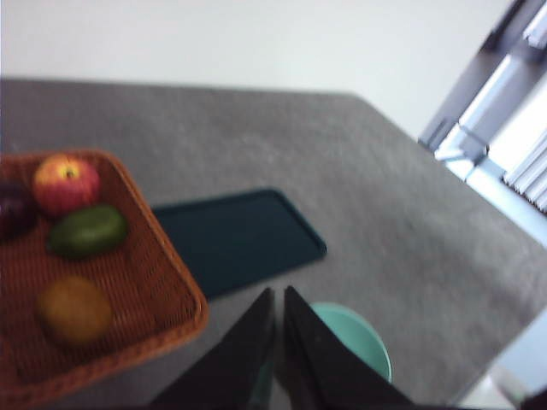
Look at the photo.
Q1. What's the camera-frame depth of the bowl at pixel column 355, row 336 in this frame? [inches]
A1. 18.6in from the camera.

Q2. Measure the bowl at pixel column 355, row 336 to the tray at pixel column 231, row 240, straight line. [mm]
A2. I'd say 213mm.

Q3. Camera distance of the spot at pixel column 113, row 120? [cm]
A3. Maybe 67.7cm.

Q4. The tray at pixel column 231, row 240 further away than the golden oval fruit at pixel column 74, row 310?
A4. Yes

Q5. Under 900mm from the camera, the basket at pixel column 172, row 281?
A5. Yes

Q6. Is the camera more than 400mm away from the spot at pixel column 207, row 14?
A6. Yes

